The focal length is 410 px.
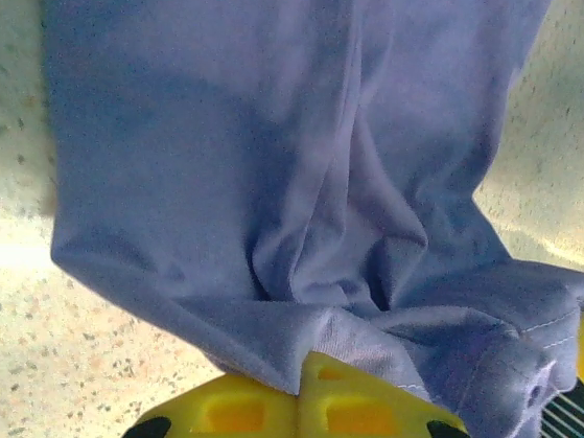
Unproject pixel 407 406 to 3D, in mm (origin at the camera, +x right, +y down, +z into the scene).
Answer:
(19, 31, 66)

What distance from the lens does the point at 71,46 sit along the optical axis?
0.318 ft

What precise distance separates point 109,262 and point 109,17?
6.4 cm

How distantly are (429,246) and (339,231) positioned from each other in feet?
0.184

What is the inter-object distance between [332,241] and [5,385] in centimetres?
12.1

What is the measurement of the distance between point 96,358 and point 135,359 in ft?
0.047

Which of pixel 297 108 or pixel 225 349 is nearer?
pixel 225 349

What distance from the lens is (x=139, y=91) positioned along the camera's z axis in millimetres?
109

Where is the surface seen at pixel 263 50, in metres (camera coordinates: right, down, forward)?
(-0.009, -0.051, 0.124)

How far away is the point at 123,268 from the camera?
4.62 inches

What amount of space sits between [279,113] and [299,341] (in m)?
0.079

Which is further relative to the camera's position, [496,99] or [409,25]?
[496,99]

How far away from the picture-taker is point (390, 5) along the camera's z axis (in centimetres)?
14.3

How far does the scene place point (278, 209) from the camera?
14.5 cm

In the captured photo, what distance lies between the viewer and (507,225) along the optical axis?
0.289 meters

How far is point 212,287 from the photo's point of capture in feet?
0.457

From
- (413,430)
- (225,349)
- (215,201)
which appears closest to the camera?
(413,430)

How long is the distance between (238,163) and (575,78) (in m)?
0.237

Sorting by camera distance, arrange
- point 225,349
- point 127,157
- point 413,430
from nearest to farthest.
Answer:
1. point 413,430
2. point 225,349
3. point 127,157

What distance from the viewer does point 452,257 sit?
0.192 meters

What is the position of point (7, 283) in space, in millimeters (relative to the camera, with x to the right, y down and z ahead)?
(-81, 18, 114)

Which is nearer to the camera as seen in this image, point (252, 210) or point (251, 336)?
point (251, 336)

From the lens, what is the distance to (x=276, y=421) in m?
0.062
